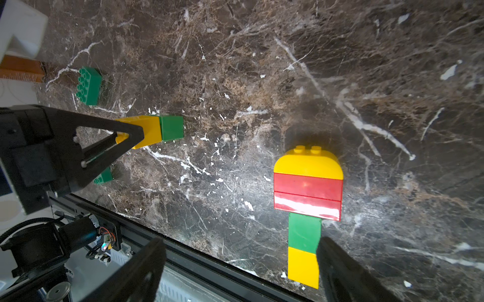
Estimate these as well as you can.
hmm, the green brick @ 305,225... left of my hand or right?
Right.
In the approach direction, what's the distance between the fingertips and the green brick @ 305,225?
Around 6.1 centimeters.
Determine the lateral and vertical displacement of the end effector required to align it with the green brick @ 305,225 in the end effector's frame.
Right: 6.4 centimeters; down: 5.5 centimeters.
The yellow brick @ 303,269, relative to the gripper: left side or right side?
Right.
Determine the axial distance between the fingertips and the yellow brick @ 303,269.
Around 4.8 centimeters.
